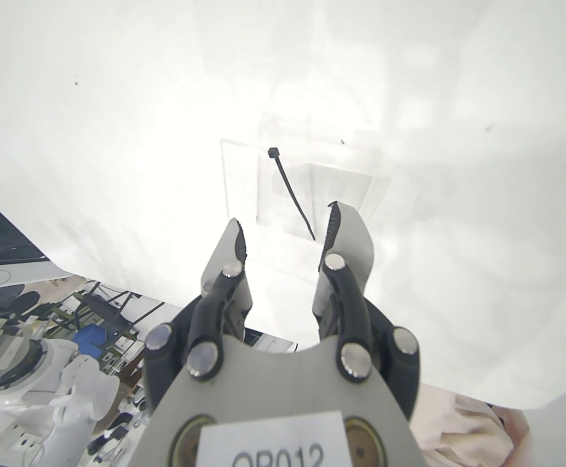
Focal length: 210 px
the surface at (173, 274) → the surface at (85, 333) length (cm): 272.8
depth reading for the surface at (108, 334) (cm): 211.5
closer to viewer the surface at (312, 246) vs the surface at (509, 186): surface at (509, 186)
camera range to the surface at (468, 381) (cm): 21.7
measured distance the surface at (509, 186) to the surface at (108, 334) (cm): 313.4
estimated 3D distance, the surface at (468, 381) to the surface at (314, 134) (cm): 30.7
